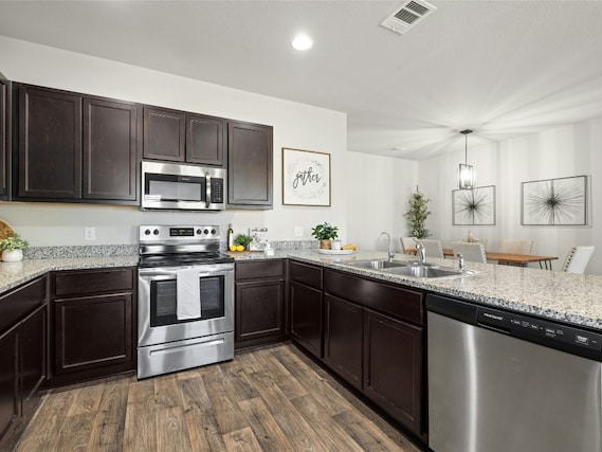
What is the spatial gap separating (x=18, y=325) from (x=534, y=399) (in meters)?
2.46

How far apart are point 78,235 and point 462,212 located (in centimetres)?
622

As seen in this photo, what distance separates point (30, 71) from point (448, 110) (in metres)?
4.46

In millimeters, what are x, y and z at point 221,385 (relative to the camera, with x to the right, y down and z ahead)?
(-605, 1211, 2265)

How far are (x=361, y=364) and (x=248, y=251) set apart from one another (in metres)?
1.69

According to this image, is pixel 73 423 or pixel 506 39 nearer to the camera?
pixel 73 423

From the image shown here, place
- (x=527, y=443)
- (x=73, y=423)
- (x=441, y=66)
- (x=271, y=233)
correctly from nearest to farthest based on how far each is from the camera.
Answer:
1. (x=527, y=443)
2. (x=73, y=423)
3. (x=441, y=66)
4. (x=271, y=233)

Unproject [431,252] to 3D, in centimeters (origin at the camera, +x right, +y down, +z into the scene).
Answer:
(184, 38, 434)

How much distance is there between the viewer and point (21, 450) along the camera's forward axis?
5.14ft

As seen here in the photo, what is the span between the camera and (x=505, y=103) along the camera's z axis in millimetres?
3742

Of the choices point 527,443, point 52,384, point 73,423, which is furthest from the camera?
point 52,384

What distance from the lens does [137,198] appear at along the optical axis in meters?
2.59

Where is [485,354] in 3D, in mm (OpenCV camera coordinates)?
(791, 552, 1320)

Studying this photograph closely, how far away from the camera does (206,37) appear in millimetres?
2387

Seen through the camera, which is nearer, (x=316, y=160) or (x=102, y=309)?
(x=102, y=309)

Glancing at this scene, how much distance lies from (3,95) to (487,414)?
11.5 ft

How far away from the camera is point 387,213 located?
6.64 m

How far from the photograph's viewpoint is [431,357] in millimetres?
1548

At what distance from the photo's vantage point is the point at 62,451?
1572 mm

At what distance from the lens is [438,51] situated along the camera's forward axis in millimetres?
2634

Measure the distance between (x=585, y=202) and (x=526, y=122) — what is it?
143 centimetres

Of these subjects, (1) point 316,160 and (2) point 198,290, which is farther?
(1) point 316,160

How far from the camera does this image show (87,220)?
8.73 ft
